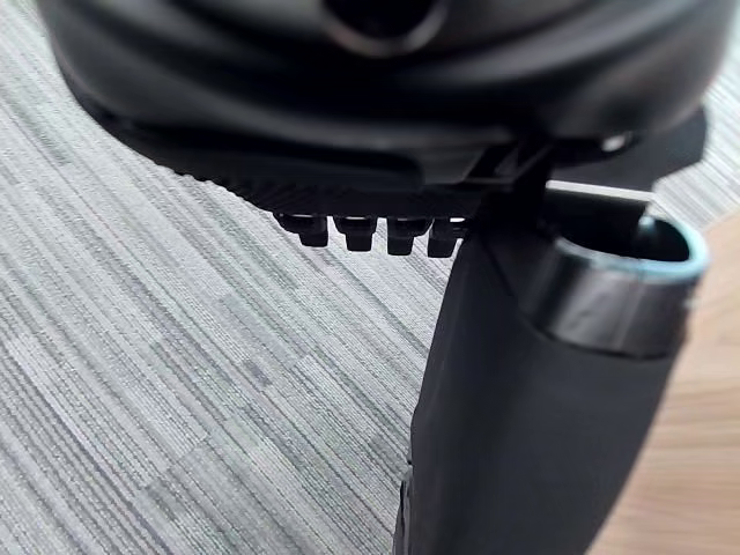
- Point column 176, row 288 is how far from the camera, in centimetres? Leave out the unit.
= 48.8
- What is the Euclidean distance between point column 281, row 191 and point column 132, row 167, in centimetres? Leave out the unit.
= 63.9
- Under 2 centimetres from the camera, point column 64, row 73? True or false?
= false
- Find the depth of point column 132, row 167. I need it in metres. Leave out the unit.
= 0.545
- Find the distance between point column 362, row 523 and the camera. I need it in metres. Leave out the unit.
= 0.431
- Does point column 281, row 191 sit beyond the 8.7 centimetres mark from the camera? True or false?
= false
